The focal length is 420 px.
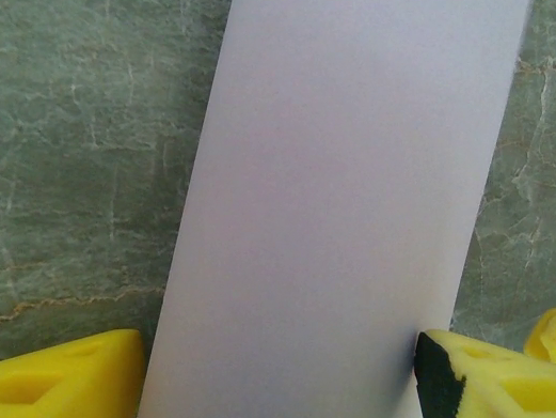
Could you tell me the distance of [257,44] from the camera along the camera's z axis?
0.086 meters

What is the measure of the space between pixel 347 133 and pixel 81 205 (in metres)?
0.058

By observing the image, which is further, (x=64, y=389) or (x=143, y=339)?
(x=143, y=339)

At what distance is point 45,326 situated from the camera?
0.285 feet

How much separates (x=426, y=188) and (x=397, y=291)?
0.99 inches

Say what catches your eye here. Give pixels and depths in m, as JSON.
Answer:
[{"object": "paper", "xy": [350, 187], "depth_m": 0.091}]

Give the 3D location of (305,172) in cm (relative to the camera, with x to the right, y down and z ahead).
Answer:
(0.6, -0.8, 8.9)

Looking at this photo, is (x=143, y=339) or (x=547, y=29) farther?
(x=547, y=29)

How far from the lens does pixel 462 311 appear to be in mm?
143

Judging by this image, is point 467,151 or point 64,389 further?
point 467,151

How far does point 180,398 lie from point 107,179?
4.8cm

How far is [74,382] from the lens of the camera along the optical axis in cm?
7.0

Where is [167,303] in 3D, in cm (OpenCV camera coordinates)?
(-2.3, 2.0, 8.9)

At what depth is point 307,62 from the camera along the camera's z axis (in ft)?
0.287

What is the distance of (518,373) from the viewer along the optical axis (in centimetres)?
7.0

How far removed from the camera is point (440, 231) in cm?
10.6

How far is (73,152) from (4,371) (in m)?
0.042

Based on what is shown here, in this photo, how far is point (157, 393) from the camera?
8.7cm
